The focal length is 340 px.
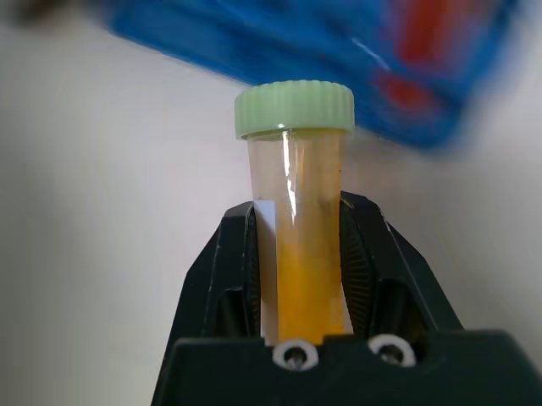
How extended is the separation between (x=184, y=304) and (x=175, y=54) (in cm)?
18.2

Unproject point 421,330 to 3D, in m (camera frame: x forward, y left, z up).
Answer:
(0.059, -0.028, -0.023)

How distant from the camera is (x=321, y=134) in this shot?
0.084 m

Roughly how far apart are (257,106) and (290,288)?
0.154ft

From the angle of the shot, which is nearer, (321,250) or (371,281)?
(371,281)

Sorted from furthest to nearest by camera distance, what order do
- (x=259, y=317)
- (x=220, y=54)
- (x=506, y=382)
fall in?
(x=220, y=54)
(x=259, y=317)
(x=506, y=382)

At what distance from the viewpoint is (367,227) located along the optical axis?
0.078m

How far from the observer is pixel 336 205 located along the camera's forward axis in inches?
3.53

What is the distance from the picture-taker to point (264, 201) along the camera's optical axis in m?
0.089

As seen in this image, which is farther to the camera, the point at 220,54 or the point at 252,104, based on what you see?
the point at 220,54

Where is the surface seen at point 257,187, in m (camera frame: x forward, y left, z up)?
(0.091, 0.002, 0.004)

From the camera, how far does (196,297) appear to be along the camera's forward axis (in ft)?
0.208

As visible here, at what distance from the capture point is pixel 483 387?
5.0cm

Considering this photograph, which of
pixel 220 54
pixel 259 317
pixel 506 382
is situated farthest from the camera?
pixel 220 54

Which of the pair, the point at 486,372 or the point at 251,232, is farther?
the point at 251,232

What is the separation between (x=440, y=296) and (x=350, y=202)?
0.035m

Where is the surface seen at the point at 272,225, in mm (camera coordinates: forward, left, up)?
(88, -1, -6)

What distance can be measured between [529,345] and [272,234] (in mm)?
112

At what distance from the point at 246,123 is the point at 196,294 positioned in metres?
0.045

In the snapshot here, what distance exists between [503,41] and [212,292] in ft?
0.540

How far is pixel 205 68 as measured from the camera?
7.63 inches

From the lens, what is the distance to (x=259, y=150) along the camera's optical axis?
0.089m

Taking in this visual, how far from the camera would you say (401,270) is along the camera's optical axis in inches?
2.60
